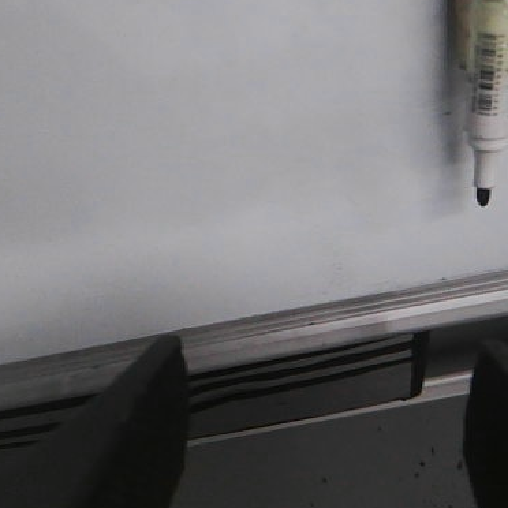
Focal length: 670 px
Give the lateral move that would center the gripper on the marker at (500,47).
Right 4.7cm.
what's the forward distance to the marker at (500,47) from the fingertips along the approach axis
8.8cm.
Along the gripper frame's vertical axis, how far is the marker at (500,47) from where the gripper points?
Up 4.5cm.
